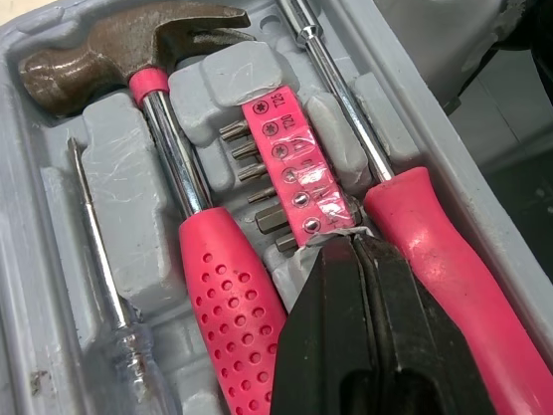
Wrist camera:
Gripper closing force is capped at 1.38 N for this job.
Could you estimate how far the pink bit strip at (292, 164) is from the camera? It's roughly 107 mm from the lens.
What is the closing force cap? The closing force is capped at 1.38 N.
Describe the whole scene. A grey molded case holds a claw hammer, a pink-handled driver, a slim clear-handled screwdriver and a pink strip of metal bits. Black gripper jaws reach in from the bottom, close to the end of the strip. Part of a pale grey surface and some dark shapes are visible at the upper right.
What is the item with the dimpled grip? It is a claw hammer with a pink handle.
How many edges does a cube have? Twelve edges
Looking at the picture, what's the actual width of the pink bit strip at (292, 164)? Close to 16 mm.
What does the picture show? A black gripper is over a grey molded tool case holding a hammer, screwdrivers and a set of bits.
